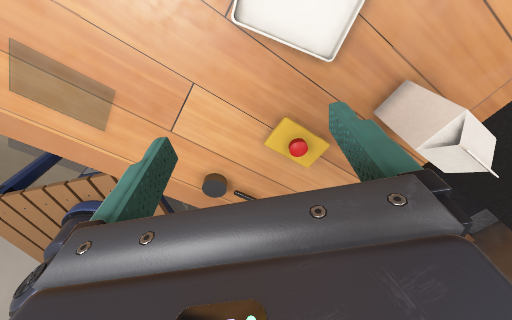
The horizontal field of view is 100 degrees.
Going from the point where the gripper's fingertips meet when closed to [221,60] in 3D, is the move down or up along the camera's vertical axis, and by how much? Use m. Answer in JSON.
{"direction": "up", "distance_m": 0.155}

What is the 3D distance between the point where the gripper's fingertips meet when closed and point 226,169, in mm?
379

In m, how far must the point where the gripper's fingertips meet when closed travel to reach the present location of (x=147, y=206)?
0.077

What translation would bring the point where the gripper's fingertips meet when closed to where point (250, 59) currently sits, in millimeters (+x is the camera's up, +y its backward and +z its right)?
(157, -227, -4)

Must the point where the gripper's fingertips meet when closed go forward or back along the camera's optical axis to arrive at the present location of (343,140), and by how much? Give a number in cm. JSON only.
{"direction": "back", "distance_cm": 3.0}

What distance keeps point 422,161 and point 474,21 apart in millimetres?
292

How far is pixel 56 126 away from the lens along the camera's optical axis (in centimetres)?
44.1

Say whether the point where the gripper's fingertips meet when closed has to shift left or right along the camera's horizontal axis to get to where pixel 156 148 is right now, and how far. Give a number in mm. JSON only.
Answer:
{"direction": "left", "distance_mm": 58}

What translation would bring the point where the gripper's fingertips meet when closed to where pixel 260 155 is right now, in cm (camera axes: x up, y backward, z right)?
(-0.9, -35.0, 1.6)

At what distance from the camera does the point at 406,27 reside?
35.7cm

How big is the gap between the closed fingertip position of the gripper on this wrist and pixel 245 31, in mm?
277

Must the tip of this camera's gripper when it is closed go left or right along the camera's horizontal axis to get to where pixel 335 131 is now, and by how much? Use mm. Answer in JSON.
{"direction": "right", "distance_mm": 55}

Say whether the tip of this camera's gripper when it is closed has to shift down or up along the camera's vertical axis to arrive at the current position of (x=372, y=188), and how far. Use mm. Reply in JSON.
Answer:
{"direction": "down", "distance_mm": 27}

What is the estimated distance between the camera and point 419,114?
351 mm

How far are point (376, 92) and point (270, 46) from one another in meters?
0.225

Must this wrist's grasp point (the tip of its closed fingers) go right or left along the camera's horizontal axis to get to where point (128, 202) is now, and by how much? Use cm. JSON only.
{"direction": "left", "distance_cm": 5.5}

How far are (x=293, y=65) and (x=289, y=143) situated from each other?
0.513 feet

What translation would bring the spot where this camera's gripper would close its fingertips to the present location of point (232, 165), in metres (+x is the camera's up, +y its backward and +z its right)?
(-0.032, -0.364, -0.050)

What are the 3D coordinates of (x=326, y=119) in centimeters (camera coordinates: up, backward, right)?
(8.5, -45.2, 14.7)

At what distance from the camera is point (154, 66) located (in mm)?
380
